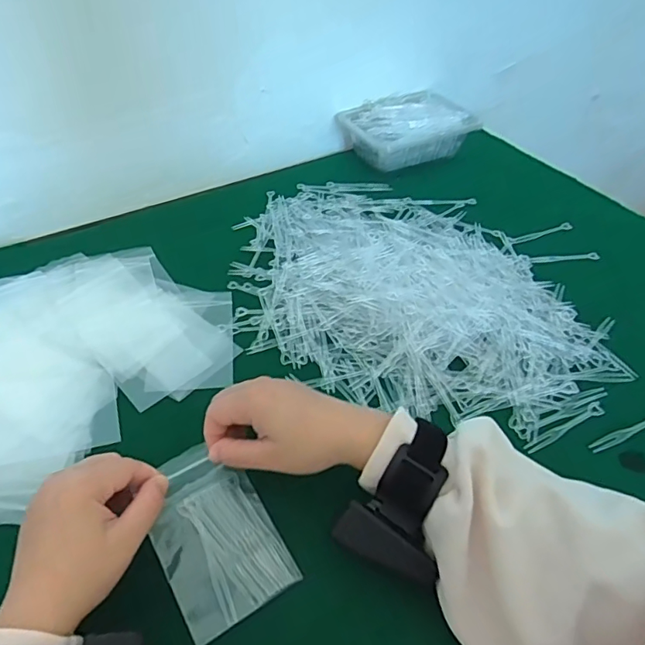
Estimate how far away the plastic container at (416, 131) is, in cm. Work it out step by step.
Edges: (351, 147), (474, 116)
True size: about 18.7 cm
Apparent size = sqrt((474 - 351)^2 + (147 - 116)^2) = 127 px
Focal length: about 510 px
Distance from the camera = focal length * true size / apparent size = 510 * 18.7 / 127 = 75.1 cm
